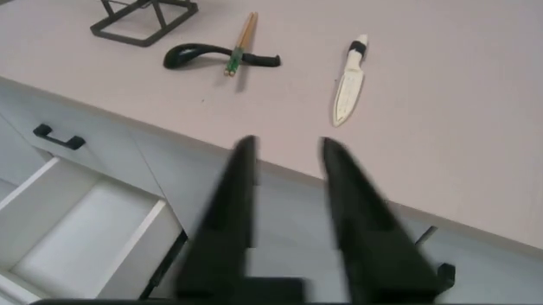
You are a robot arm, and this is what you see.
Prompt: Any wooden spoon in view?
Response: no

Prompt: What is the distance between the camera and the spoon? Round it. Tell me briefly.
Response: I'd estimate 40 cm.

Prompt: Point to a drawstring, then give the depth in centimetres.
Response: I can't tell, because I don't see any drawstring.

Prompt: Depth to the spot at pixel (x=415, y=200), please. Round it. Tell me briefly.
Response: Estimated at 28 cm.

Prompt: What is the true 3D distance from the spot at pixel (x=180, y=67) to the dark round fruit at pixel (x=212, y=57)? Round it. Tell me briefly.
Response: No dark round fruit in view, so I can't say.

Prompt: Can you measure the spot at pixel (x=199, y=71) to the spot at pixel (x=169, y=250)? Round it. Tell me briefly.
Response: Approximately 42 cm.

